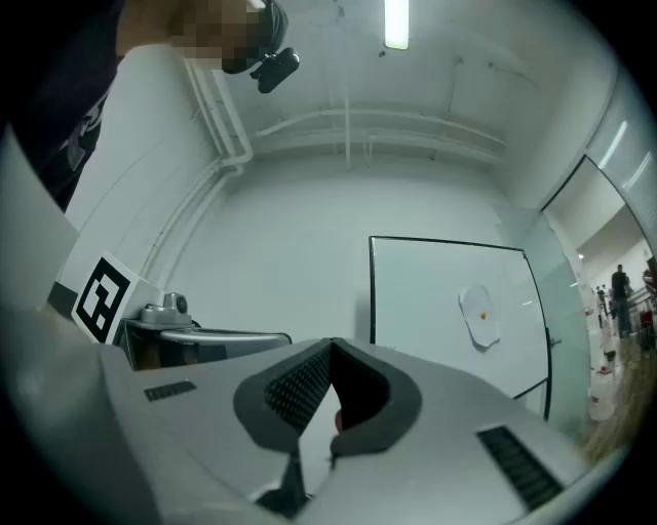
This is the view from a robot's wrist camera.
Operator: Camera-to-whiteboard at (451, 318) range in cm?
Robot: The depth is 57.1 cm.
Operator: What is the true 3D distance from point (393, 166) to the whiteboard at (451, 318) in cm?
Robot: 190.2 cm or so.
Operator: Which lies at a shorter distance from the camera: point (243, 349) or point (254, 197)?
Robot: Point (243, 349) is closer to the camera.
Operator: Which would the camera see as farther away: point (440, 246) or point (206, 280)?
Robot: Point (206, 280) is more distant.
Operator: Estimate the distance between the camera and point (393, 166). I need it in cm.
Robot: The depth is 173.2 cm.
Operator: Figure out whether point (192, 290) or point (218, 183) is nearer the camera.
Robot: Going with point (192, 290).
Operator: what is distance between point (192, 290) and point (218, 183)
I need it in cm.
Robot: Around 117.7 cm, point to point.
Operator: dist point (206, 280) to point (254, 197) in cm?
Robot: My estimate is 103.2 cm.
